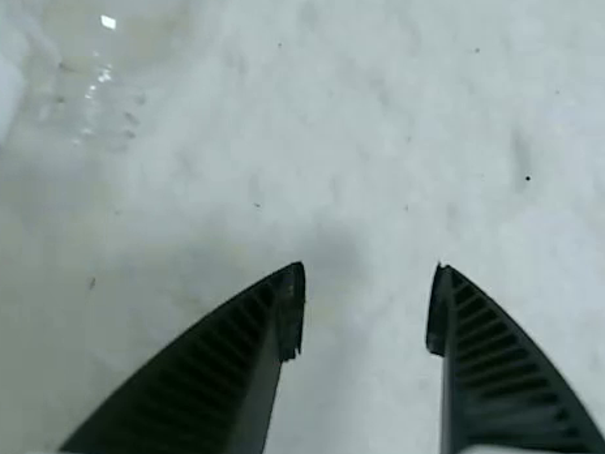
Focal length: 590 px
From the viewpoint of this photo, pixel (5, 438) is 14 cm away.
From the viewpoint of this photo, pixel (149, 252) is 14 cm away.
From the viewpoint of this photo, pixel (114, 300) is 14 cm away.
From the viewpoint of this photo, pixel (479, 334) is 11 cm away.
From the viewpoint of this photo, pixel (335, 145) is 15 cm away.
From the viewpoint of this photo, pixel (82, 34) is 15 cm away.
